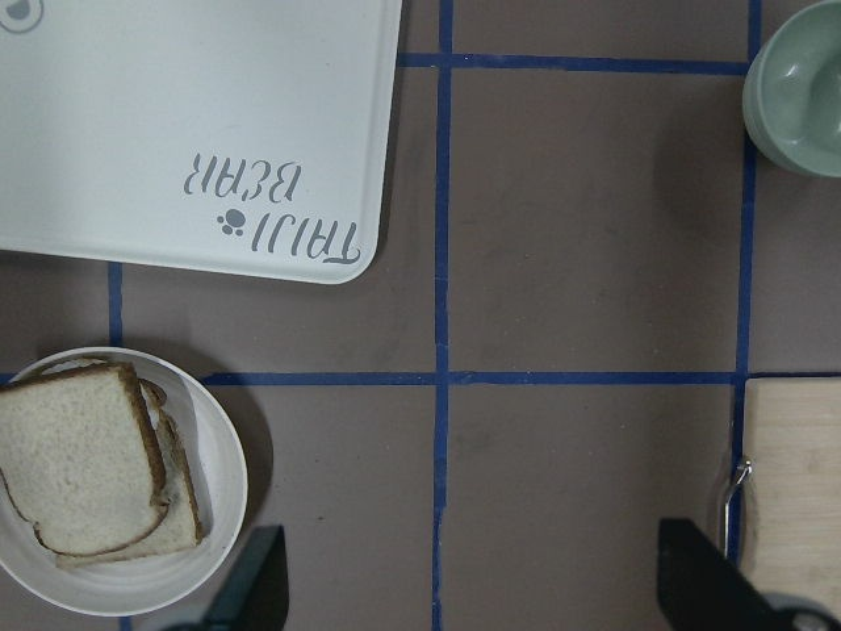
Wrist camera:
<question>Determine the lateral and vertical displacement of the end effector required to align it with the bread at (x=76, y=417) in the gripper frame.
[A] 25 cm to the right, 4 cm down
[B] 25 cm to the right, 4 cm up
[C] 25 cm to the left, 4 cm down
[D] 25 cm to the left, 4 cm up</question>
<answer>[C]</answer>
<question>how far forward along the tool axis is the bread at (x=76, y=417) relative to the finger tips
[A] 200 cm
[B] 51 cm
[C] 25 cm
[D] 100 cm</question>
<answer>[C]</answer>
